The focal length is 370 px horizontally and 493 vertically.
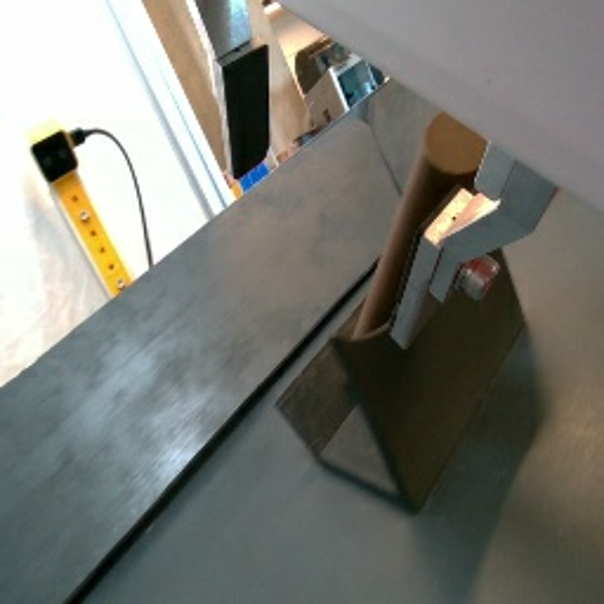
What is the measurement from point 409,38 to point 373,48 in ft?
0.04

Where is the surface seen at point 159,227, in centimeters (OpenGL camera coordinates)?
(-20.6, 8.8, -55.9)

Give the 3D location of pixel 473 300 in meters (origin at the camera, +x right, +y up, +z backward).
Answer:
(0.095, 0.002, -0.196)

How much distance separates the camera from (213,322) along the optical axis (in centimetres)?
41.9

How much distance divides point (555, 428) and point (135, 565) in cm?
29.4

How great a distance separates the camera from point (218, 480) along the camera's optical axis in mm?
310

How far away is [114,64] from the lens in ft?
1.75

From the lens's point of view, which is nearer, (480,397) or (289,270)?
(480,397)

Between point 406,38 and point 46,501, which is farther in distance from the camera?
point 46,501

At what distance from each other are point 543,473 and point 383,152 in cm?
48.0

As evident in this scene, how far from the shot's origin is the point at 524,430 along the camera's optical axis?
0.17 m

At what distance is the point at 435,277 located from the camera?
16.3 cm

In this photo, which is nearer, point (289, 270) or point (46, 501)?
point (46, 501)

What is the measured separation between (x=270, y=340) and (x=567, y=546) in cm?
30.6

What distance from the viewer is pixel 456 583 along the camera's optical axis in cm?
13.7

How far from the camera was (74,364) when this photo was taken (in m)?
0.40

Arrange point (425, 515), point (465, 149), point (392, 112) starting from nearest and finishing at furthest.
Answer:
point (465, 149)
point (425, 515)
point (392, 112)

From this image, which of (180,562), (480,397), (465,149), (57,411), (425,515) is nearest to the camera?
(465,149)

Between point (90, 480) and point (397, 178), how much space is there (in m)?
0.46

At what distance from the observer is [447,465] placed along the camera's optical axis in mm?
179

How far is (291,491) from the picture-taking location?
23.8 centimetres

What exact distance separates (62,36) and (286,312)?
0.43m

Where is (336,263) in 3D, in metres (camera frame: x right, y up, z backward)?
(0.051, 0.039, -0.458)
